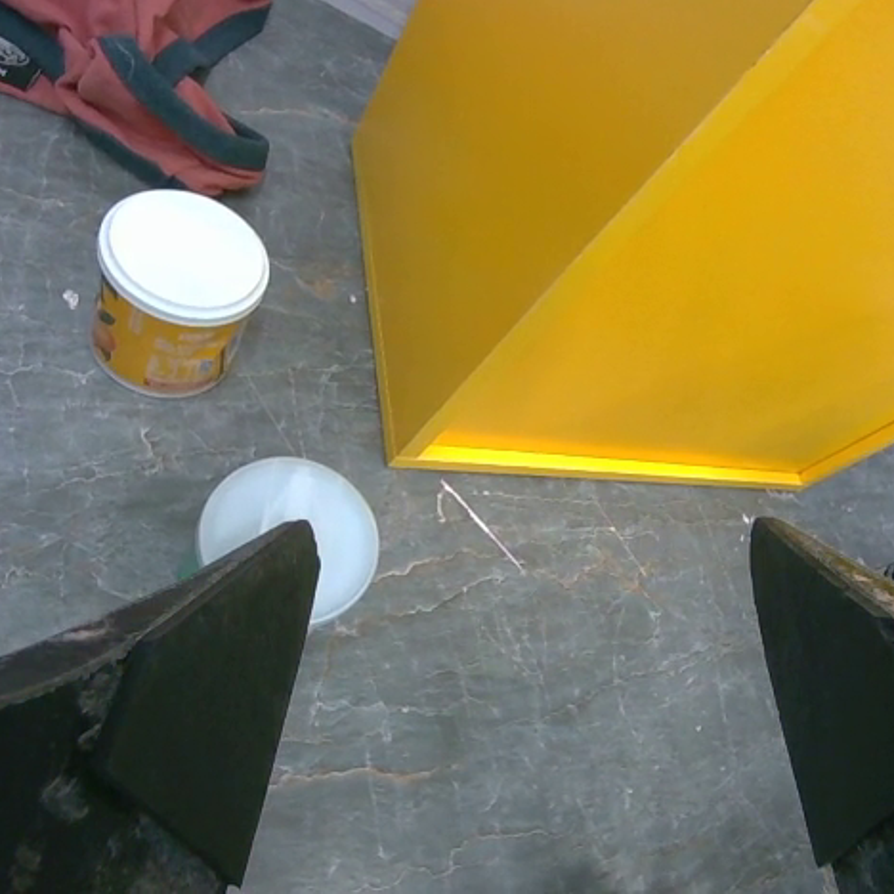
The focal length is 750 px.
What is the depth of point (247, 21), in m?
0.488
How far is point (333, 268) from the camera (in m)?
0.442
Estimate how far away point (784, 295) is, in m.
0.331
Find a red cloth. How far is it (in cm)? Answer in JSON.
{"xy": [132, 35], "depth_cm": 36.1}
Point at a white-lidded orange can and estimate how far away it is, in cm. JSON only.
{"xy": [182, 262], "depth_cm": 30.6}
